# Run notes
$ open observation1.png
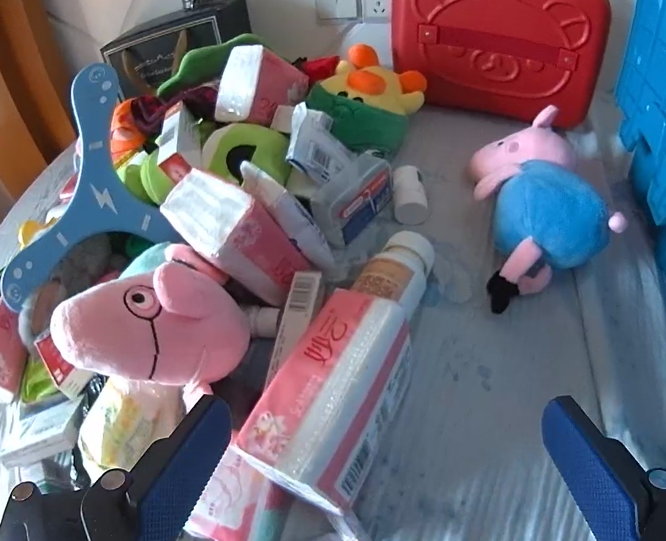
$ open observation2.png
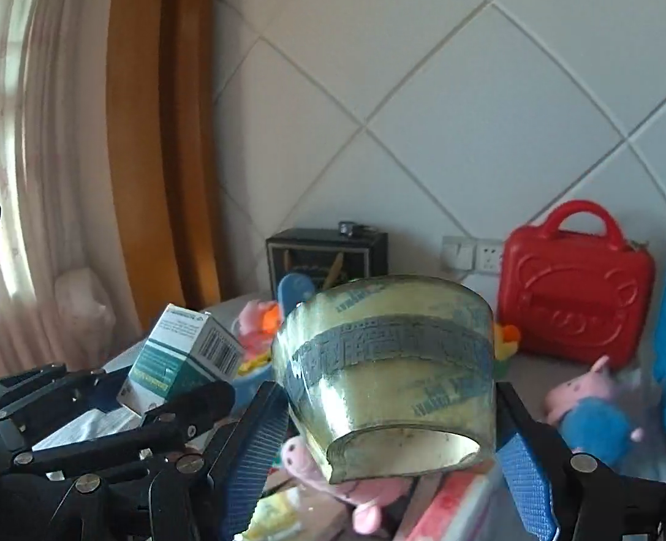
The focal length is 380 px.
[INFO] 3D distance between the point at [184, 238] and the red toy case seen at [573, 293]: 97.6 cm
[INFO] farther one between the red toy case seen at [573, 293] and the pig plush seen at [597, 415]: the red toy case
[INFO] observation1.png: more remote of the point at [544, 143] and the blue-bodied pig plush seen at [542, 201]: the point at [544, 143]
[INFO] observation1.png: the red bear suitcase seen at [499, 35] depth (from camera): 37.0 cm
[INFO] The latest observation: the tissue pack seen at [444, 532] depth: 25.5 cm
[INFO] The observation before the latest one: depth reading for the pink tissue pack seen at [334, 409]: 17.1 cm
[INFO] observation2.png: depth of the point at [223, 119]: 98.4 cm
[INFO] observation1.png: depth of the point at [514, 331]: 28.0 cm
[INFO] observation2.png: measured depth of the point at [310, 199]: 95.1 cm
